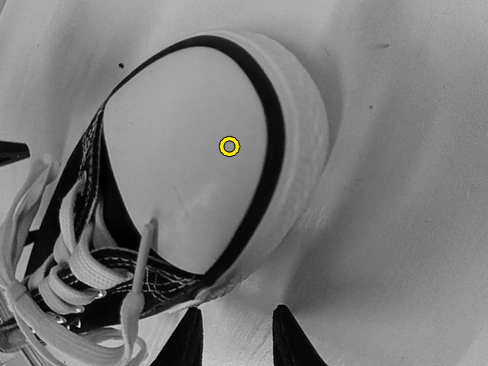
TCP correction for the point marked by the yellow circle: left by 5 millimetres, up by 67 millimetres
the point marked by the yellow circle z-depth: 65 millimetres
